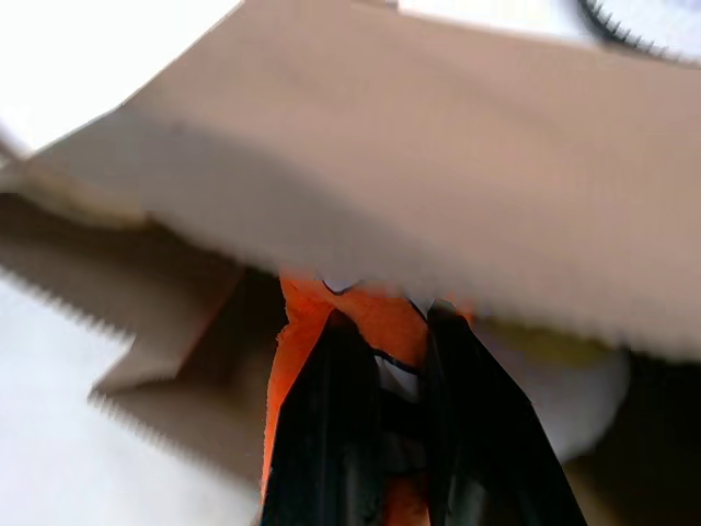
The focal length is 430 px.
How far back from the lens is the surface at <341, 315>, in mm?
The surface at <341, 315> sits about 83 millimetres away.

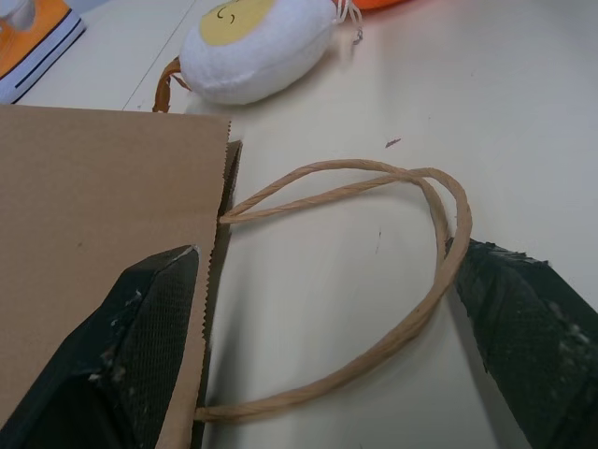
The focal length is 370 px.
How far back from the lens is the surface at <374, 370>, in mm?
The surface at <374, 370> sits about 107 millimetres away.

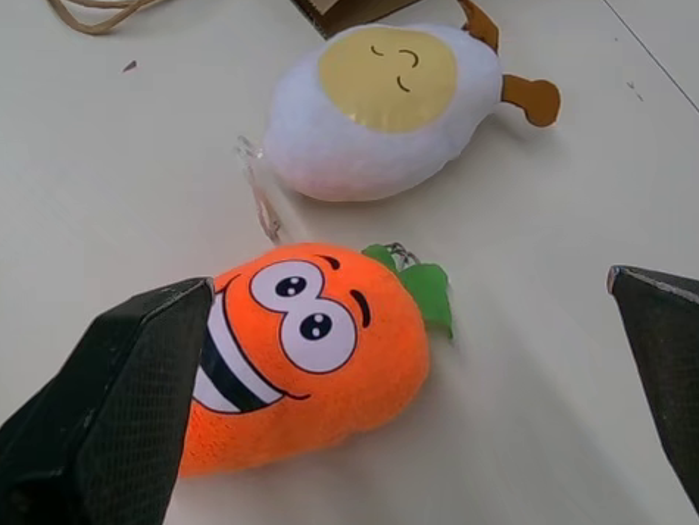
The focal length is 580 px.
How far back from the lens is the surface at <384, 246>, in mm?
The surface at <384, 246> sits about 210 millimetres away.

